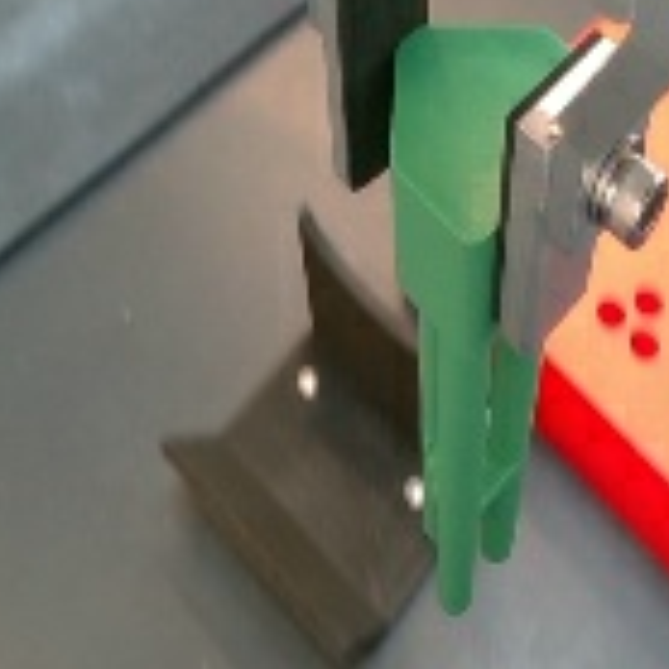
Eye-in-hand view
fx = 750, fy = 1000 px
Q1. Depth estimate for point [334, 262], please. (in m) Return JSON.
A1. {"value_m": 0.373}

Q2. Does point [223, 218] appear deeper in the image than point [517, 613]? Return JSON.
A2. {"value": true}

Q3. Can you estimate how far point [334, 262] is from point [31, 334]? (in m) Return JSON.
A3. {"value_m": 0.189}

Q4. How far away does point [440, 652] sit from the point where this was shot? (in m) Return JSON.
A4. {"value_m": 0.344}

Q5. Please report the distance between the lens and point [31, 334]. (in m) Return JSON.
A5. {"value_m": 0.448}

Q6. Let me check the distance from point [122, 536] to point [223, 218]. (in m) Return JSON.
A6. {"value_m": 0.162}

